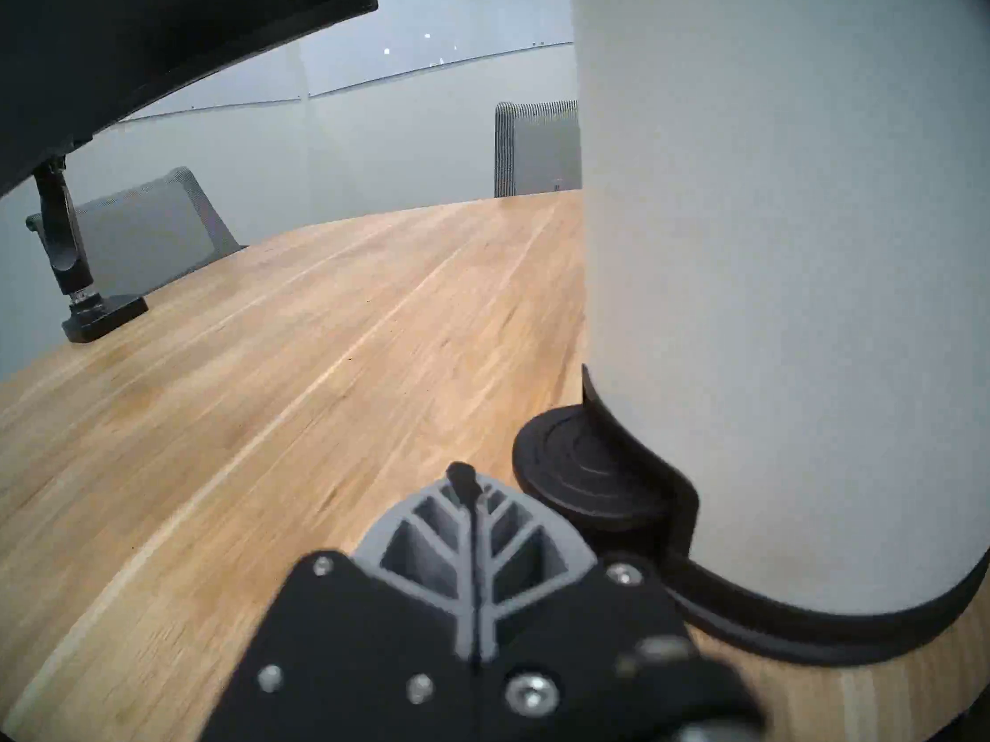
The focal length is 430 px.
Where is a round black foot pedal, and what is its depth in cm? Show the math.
Position in the image: (568, 465)
Opposite edges: (527, 423), (663, 554)
Size in the image = √((663 − 527)² + (554 − 423)²) = 189 px
Physical size ≈ 6.1 cm
Depth = focal length × physical size ÷ size in the image = 430 × 6.1 ÷ 189 = 13.9 cm
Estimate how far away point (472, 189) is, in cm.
261.4
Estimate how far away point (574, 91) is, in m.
2.199
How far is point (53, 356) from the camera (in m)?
0.448
